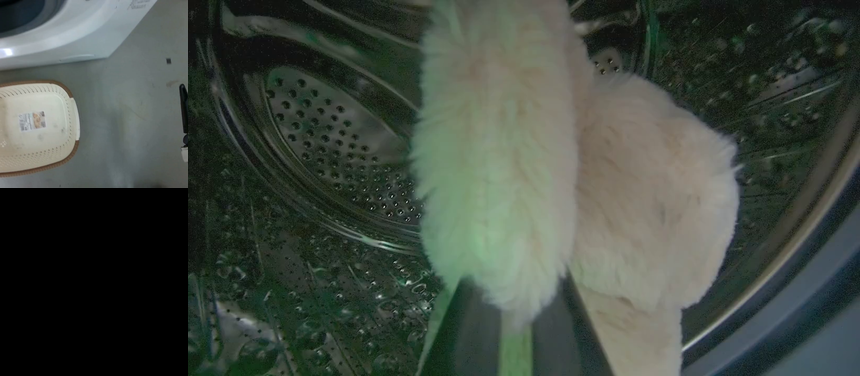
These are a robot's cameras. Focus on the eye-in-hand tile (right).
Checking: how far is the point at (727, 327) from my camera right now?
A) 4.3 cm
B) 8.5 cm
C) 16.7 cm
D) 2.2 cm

C

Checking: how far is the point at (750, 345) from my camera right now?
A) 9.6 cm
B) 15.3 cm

B

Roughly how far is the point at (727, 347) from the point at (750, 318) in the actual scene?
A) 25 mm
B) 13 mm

A

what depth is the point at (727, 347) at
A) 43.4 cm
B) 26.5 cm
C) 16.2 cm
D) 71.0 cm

C

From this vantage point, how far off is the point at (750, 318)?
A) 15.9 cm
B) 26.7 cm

A

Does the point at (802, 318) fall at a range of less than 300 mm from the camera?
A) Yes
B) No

A

